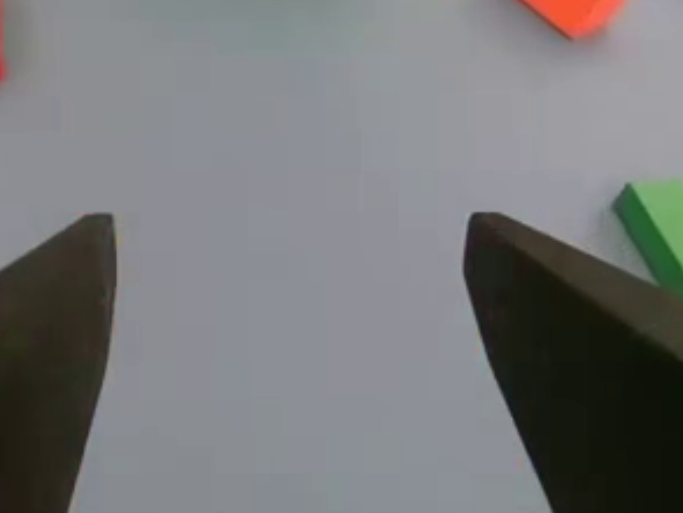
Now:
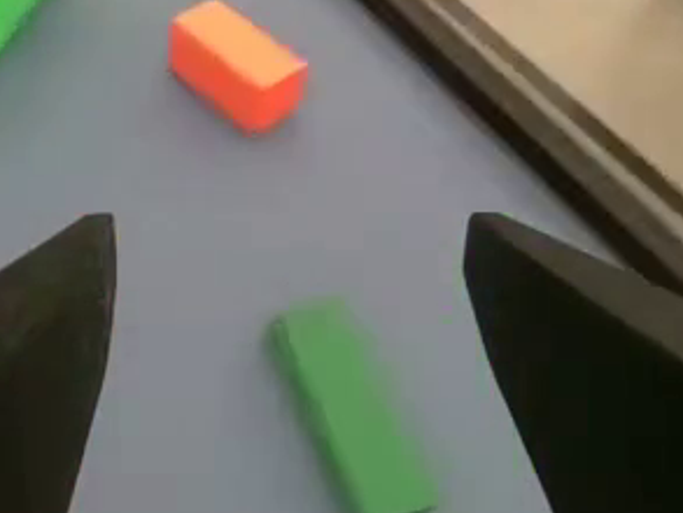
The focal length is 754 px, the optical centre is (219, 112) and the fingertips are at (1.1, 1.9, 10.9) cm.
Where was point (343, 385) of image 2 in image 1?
out of view
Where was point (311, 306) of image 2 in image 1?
[659, 180]
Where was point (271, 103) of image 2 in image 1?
[598, 11]
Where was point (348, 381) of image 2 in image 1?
out of view
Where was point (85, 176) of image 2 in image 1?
[431, 55]
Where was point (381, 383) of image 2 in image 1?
out of view
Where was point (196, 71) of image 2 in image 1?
out of view
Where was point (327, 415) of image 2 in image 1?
out of view
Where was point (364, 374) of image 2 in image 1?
out of view
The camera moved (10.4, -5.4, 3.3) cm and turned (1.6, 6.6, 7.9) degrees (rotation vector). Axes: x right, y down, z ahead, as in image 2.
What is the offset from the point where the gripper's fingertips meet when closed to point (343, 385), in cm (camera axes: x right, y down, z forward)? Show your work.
Match in image 1: out of view, so can't triangulate
Estimated depth ≈ 24.4 cm
Right of the camera = (x - centre x) × depth / focal length = (343 - 219) × 24.4 / 754 = 4.0 cm
Down from the camera = (y - centre y) × depth / focal length = (385 - 112) × 24.4 / 754 = 8.8 cm
From the fingertips = (right, down, depth) - fingertips = (4.0, 8.8, 24.4) - (1.1, 1.9, 10.9) = (2.9, 6.9, 13.5) cm
Between the fingers? no
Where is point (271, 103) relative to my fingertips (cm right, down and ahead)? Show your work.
Match in image 1: (598, 11)
Lens distortion: small
Without the rotation = (598, 11) rotated by (-1.6, -6.6, -7.9) degrees = (479, -6)
Shift in x = 479 - 271 = 208 px
Pixels from centre = 479 - 219 = 260 px
Depth = (focal length × move right - pixels from centre × move ahead) / shift = (754 × 10.4 - 260 × 3.3) / 208 = (7841.6 - 858) / 208 = 6983.6 / 208 = 33.6 cm
Right of the camera = (x - centre x) × depth / focal length = (271 - 219) × 33.6 / 754 = 2.3 cm
Down from the camera = (y - centre y) × depth / focal length = (103 - 112) × 33.6 / 754 = -0.4 cm
From the fingertips = (right, down, depth) - fingertips = (2.3, -0.4, 33.6) - (1.1, 1.9, 10.9) = (1.2, -2.3, 22.7) cm
Between the fingers? no
